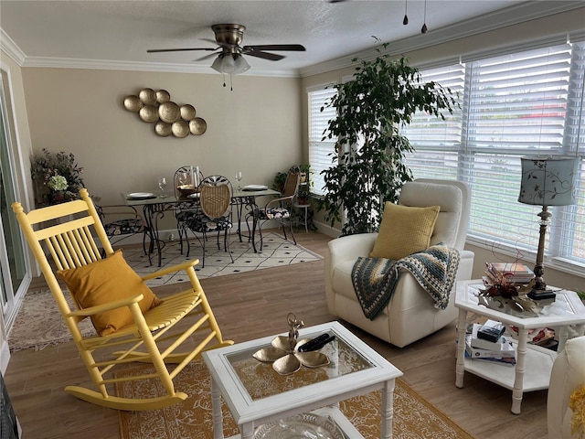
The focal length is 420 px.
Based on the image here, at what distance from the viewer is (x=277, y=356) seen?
1.79 meters

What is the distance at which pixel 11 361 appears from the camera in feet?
9.12

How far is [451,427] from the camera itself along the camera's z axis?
2066 mm

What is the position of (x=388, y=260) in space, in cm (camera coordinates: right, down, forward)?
(71, 30, 310)

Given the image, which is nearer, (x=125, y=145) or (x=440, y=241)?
(x=440, y=241)

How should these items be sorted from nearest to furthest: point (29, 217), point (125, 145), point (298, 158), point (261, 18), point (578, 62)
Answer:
point (29, 217) → point (578, 62) → point (261, 18) → point (125, 145) → point (298, 158)

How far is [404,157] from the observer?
440 centimetres

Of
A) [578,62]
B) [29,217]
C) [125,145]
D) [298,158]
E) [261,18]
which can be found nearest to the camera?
[29,217]

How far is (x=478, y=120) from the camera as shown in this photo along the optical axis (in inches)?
144

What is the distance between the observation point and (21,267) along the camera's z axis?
4230 millimetres

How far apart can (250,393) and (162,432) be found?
2.69ft

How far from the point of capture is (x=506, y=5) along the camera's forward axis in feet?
10.5

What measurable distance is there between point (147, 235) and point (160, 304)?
3543mm

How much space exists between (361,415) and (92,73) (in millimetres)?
5070

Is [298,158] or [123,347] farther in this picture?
[298,158]

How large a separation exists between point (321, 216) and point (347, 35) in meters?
2.86

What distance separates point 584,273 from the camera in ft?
9.53

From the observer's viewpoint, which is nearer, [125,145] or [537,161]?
[537,161]

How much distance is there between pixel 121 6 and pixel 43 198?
306 centimetres

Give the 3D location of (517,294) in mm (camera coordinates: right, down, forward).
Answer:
(1209, 405, 2250)

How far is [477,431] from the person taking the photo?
6.69 feet

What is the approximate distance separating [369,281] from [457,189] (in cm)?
99

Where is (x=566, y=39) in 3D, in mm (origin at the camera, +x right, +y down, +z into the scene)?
(1895, -1243, 2902)
